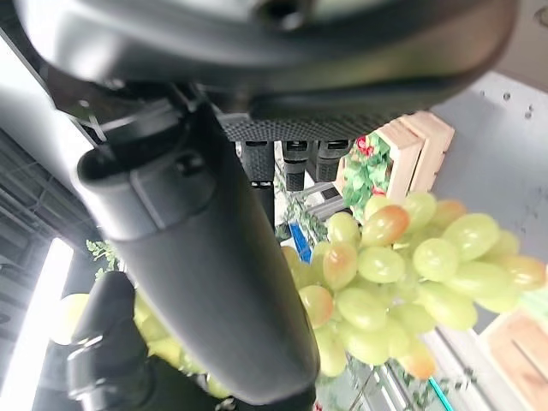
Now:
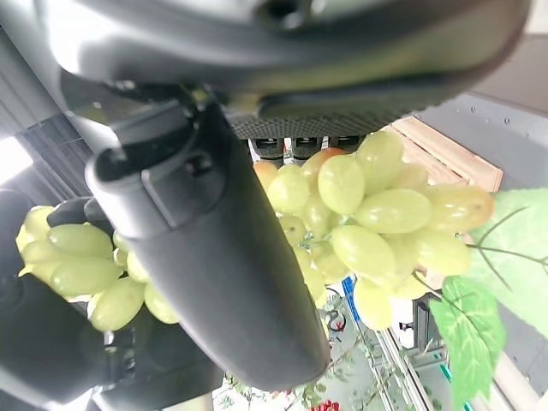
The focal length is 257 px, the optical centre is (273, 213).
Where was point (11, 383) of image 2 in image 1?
out of view
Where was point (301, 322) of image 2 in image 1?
on the gripper
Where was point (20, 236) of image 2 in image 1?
out of view
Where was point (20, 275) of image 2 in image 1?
out of view
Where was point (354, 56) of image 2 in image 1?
on the gripper
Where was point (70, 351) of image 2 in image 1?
out of view
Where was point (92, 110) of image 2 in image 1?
on the gripper
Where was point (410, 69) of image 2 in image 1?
on the gripper
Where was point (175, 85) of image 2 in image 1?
on the gripper
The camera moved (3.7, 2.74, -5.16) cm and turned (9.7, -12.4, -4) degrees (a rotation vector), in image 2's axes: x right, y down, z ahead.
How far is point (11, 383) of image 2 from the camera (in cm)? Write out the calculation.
Same point in image 1: out of view, so can't triangulate
Depth by eye ≈ 11.8 cm
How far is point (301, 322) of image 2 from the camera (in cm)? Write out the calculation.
Same point in image 1: it moves with the camera, so can't triangulate
Depth by eye ≈ 8.0 cm
